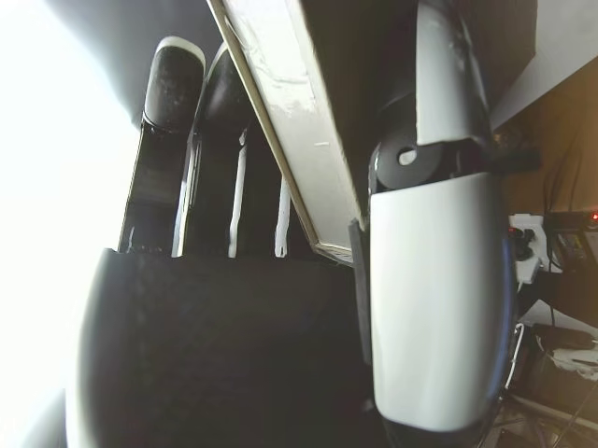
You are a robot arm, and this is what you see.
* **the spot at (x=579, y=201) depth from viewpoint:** 67 centimetres
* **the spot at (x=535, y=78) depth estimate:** 46 centimetres
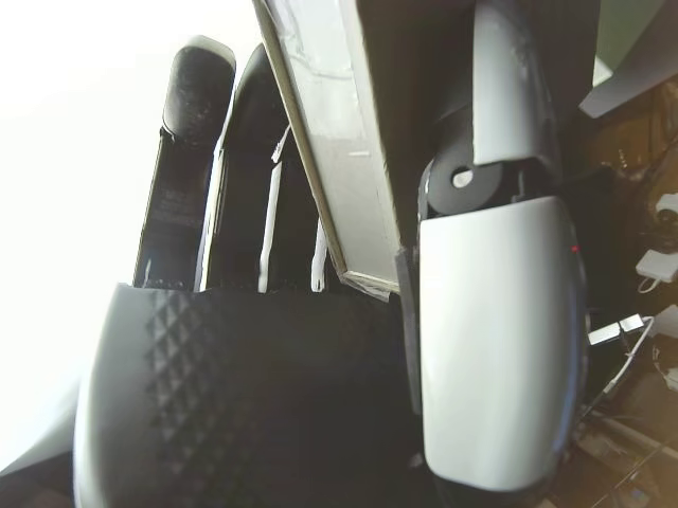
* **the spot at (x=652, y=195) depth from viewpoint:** 83 centimetres
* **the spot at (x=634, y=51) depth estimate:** 54 centimetres
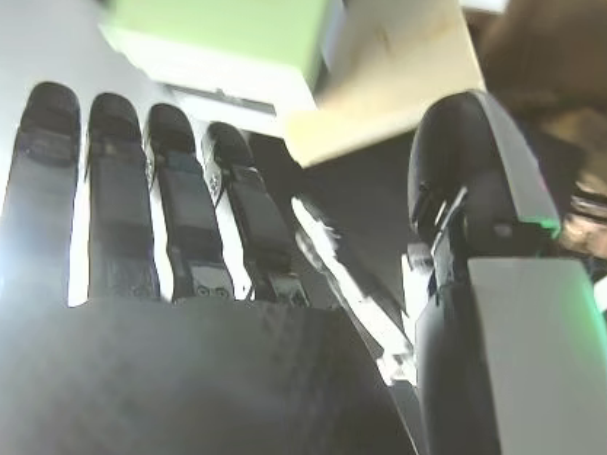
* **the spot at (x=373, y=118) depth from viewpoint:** 45 centimetres
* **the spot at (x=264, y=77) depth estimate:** 40 centimetres
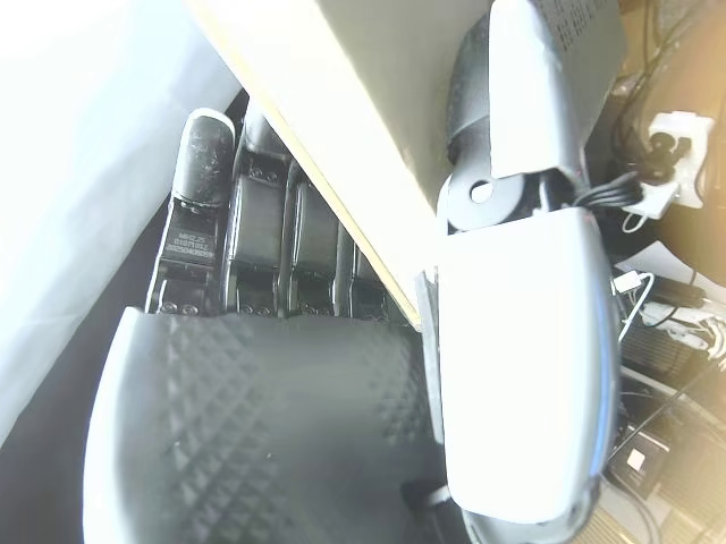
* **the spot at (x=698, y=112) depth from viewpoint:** 64 centimetres
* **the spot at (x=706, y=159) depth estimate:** 65 centimetres
